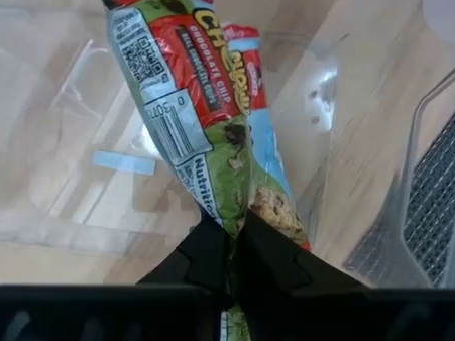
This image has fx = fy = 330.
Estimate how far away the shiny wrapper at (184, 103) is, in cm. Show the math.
Actual span ~ 2.7 cm
Edges: (142, 116), (238, 89)
Apparent span = sqrt((238 - 142)**2 + (116 - 89)**2) = 100 px
Distance from the camera = focal length * actual span / apparent span = 330 * 2.7 / 100 = 8.9 cm
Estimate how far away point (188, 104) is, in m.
0.083
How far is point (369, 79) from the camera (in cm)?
19.9
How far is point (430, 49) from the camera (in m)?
0.197
